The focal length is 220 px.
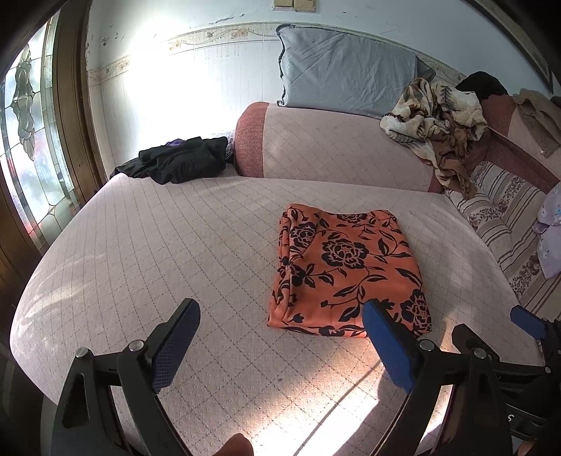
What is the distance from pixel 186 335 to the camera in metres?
0.086

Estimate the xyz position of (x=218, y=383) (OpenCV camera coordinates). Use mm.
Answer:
(-72, 168, 205)

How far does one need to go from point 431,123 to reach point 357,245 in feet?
1.890

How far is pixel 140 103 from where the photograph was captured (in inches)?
30.93

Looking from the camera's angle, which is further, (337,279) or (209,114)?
(209,114)

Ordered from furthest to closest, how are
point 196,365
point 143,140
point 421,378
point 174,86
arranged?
point 143,140 > point 174,86 > point 196,365 > point 421,378

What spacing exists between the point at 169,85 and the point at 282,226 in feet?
3.209

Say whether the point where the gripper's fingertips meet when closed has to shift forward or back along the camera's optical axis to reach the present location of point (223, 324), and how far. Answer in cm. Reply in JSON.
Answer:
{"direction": "forward", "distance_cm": 12.7}

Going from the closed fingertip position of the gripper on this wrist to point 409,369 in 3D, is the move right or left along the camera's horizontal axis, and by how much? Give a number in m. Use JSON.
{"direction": "right", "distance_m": 0.047}

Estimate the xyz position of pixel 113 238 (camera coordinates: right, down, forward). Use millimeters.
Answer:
(-361, -3, 364)

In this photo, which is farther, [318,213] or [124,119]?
[124,119]

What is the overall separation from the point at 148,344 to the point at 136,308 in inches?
10.36

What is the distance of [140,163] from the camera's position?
2.076 ft

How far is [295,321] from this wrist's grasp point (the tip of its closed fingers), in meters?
0.129

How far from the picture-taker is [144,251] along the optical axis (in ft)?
1.129

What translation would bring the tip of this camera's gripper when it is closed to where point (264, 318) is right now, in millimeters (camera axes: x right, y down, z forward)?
(-20, 69, 142)

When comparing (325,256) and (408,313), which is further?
(325,256)

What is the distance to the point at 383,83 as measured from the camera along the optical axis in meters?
0.561

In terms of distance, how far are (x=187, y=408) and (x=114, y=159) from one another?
1.171m

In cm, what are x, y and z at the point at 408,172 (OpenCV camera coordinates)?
(43.0, -22.7, 60.1)

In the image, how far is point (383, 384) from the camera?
20.9cm

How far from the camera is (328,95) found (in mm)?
611

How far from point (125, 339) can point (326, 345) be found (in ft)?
0.922

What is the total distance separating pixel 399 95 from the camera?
1.869ft

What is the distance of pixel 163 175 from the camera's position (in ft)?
1.802

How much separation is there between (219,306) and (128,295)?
0.522ft

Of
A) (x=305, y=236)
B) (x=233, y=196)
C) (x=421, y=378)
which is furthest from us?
(x=233, y=196)
